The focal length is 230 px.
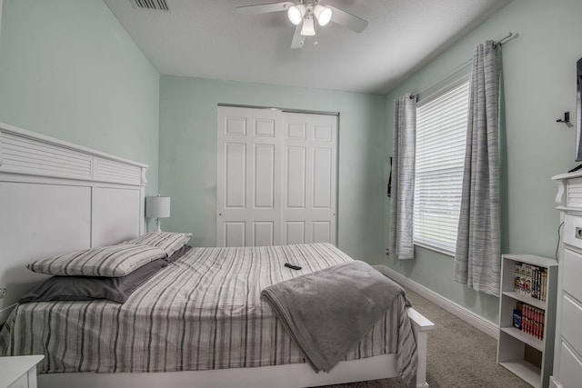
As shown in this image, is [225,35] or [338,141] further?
[338,141]

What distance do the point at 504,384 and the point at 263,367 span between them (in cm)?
156

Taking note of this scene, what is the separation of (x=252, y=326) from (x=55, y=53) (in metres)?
2.05

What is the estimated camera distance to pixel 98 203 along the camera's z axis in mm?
1769

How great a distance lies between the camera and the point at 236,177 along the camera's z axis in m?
3.33

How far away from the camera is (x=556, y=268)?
1.41 metres

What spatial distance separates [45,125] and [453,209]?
11.2ft

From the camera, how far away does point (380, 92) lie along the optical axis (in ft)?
11.8

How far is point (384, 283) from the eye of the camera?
53.5 inches

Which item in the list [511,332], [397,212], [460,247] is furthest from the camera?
[397,212]

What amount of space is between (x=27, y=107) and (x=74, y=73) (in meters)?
0.49

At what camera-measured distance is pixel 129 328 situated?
45.0 inches

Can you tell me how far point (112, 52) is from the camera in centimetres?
205

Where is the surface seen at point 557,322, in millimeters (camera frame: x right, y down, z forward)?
(1452, 697, 1255)

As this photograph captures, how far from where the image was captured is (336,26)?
2158mm

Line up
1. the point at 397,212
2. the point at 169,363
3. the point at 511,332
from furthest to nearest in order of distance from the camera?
1. the point at 397,212
2. the point at 511,332
3. the point at 169,363

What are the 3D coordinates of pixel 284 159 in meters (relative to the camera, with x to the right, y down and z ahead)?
(-0.10, -0.52, 3.46)

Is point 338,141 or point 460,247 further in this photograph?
point 338,141

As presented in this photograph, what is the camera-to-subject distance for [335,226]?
3619 millimetres

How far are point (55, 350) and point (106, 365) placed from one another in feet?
0.83

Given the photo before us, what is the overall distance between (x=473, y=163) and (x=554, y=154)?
18.9 inches

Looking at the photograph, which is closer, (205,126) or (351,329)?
(351,329)

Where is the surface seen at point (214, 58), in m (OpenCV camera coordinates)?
(-0.91, -1.60, 2.72)
